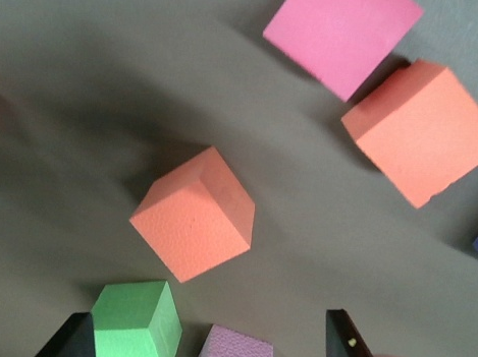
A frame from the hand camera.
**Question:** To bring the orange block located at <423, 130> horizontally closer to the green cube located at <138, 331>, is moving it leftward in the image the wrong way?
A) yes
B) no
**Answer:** B)

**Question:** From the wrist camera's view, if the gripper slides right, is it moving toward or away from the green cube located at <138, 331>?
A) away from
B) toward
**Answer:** A)

